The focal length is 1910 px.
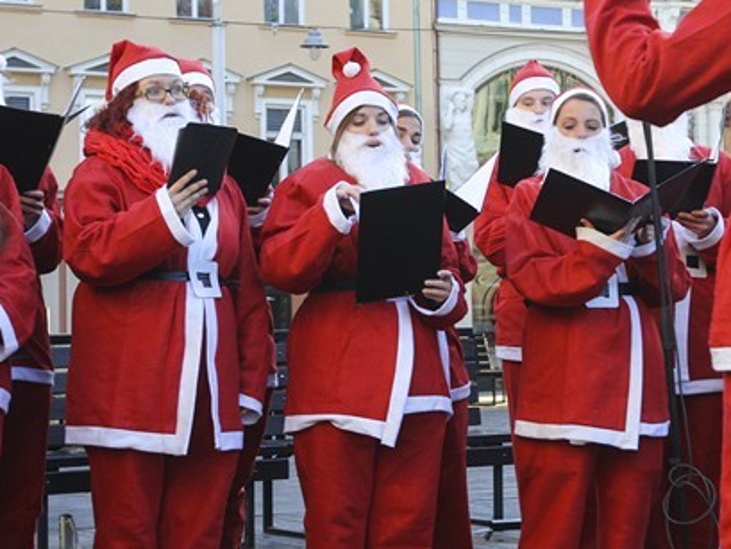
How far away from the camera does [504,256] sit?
7.51 m

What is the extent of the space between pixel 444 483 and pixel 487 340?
2201 centimetres

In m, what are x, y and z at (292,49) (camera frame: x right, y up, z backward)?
(-1.45, 4.45, -37.71)

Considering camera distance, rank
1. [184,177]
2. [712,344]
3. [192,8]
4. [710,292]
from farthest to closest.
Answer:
[192,8] → [710,292] → [184,177] → [712,344]

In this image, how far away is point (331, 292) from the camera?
703cm

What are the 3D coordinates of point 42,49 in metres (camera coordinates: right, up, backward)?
(-5.92, 4.13, -35.11)

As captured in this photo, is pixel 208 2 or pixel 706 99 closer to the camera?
pixel 706 99

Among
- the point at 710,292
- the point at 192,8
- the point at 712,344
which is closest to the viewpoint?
the point at 712,344

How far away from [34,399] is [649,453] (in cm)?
233

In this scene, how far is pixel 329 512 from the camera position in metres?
6.81

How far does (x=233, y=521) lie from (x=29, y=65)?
28.2m

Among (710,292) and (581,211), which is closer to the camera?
(581,211)

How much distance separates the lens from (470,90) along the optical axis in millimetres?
39282

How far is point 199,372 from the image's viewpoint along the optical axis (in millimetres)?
6678

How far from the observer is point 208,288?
6782 mm

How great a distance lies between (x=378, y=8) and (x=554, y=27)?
4127 mm

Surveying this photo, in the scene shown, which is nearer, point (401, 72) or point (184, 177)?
point (184, 177)

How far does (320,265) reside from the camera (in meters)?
6.83

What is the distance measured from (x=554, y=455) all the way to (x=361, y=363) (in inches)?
34.7

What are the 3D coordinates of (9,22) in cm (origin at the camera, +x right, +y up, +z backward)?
(-646, 458, -3484)

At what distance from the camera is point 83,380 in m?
6.75

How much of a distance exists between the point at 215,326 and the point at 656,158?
266 cm

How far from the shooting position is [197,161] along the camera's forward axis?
255 inches
